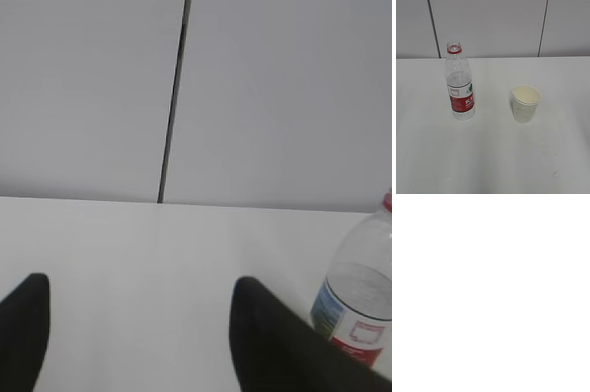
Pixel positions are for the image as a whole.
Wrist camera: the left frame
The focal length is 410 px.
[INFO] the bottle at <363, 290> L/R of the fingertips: right
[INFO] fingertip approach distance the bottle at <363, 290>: 6.5 in
